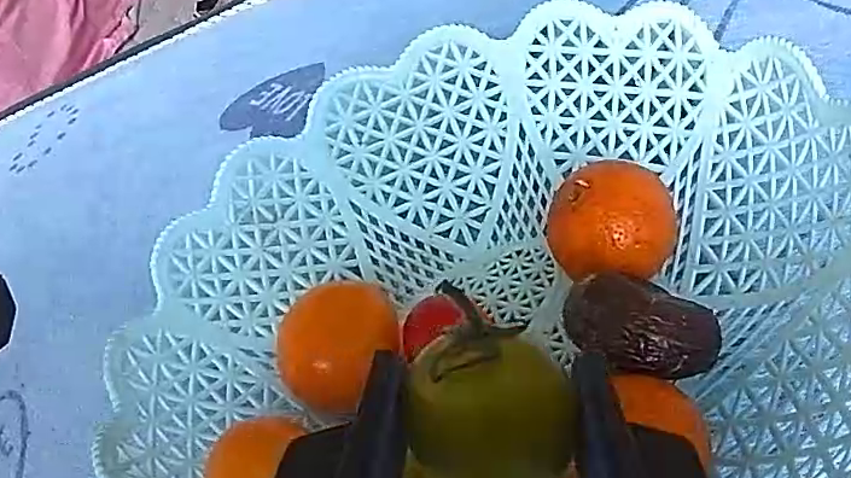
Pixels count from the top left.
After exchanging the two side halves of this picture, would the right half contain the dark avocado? no
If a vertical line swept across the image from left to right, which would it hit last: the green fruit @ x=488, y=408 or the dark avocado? the dark avocado
